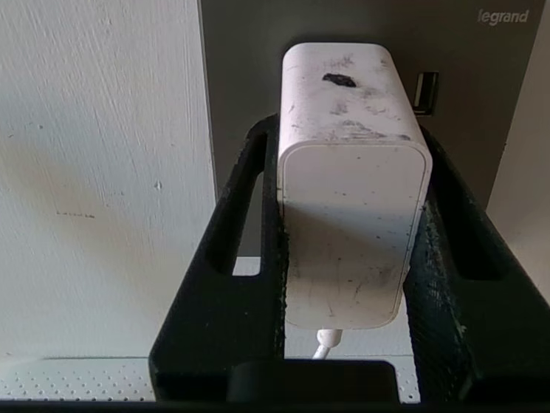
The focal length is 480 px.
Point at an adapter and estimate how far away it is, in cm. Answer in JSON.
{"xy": [350, 176], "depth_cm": 9.4}
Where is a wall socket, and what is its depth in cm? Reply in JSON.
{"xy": [371, 29], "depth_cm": 12.5}
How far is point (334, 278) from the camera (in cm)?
10.9
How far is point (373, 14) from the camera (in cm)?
12.3
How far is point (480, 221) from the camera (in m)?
0.090
